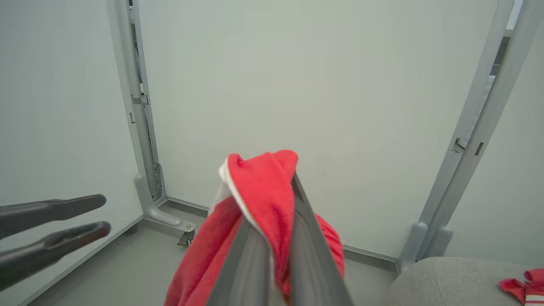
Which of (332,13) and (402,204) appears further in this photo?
(402,204)

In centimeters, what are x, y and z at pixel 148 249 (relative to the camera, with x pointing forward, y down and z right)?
(75.7, 30.1, -46.4)

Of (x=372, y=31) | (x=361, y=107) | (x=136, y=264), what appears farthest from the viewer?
(x=136, y=264)

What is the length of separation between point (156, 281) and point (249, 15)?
831 millimetres

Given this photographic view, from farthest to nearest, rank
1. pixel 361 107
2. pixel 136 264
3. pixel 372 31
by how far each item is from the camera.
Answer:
pixel 136 264 → pixel 361 107 → pixel 372 31

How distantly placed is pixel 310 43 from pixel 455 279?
1.892 ft

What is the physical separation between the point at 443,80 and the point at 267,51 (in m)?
0.44

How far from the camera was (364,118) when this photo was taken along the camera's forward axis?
21.95 inches

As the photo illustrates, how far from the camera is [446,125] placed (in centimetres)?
50.5

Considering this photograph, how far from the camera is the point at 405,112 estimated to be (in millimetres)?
523

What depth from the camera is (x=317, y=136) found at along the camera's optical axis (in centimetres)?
61.5

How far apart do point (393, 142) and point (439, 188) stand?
0.19 m

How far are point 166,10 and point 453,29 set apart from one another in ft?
2.47

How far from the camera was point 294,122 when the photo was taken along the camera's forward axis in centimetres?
62.2

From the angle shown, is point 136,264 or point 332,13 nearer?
point 332,13

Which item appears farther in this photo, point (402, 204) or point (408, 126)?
point (402, 204)

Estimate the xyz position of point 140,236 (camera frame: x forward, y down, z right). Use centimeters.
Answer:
(80.8, 27.2, -52.7)

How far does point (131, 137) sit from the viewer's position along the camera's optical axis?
0.69 m

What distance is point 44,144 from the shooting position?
1.533 feet

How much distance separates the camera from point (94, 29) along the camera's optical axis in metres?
0.52

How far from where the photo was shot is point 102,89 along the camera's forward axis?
0.57 metres

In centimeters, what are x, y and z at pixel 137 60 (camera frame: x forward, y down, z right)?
(67.5, -36.4, -45.5)

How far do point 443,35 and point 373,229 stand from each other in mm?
545
